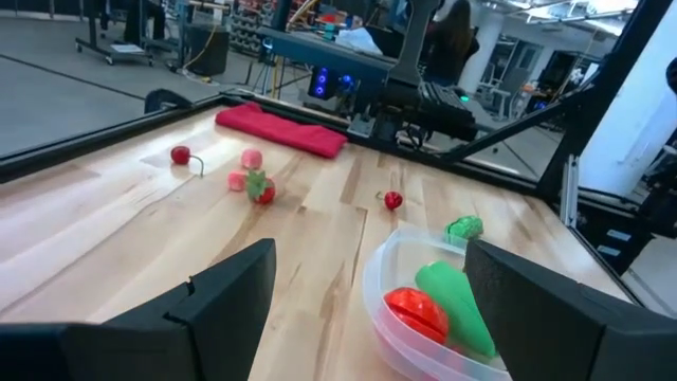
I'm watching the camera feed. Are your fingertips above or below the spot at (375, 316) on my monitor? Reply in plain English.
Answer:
In the picture, the fingertips are above the spot at (375, 316).
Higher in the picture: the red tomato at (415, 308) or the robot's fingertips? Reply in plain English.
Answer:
The robot's fingertips are higher in the picture.
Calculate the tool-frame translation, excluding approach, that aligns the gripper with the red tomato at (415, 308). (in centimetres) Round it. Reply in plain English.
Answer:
To line the gripper up with the red tomato at (415, 308) in its own frame, it should move 5 centimeters right and 12 centimeters down.
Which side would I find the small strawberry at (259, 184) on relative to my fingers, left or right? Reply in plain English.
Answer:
In this image, the small strawberry at (259, 184) sits on the gripper's left.
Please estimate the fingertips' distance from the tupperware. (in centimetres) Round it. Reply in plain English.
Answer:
Straight-line range from the fingertips to the tupperware: 17 centimeters.
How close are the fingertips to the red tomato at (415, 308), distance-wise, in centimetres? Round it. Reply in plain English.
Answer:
Measured from the fingertips, the red tomato at (415, 308) is 17 centimeters away.
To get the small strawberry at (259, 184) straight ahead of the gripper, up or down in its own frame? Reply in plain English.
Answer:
In gripper coordinates, the vertical direction toward the small strawberry at (259, 184) is down.
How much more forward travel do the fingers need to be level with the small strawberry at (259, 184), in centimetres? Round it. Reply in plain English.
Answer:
The gripper's remaining advance to be level with the small strawberry at (259, 184) is 33 centimeters.
